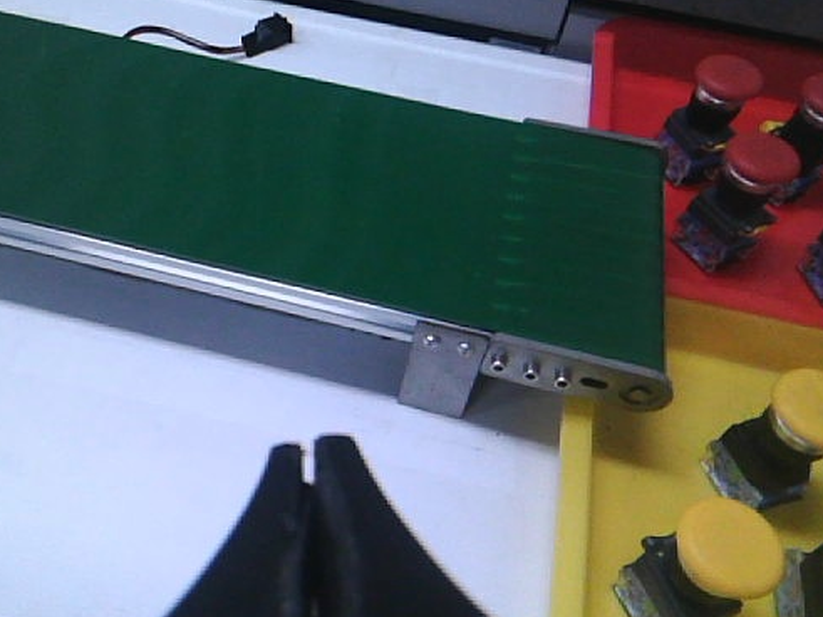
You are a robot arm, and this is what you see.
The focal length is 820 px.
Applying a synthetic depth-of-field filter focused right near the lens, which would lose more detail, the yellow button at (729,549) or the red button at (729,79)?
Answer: the red button
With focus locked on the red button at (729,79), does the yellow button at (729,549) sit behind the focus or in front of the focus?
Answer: in front of the focus
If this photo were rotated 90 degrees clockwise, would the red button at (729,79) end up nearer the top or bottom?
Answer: bottom
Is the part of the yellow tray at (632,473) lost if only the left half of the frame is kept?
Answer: yes
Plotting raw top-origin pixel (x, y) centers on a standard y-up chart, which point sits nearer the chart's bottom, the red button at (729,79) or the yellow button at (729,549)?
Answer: the red button
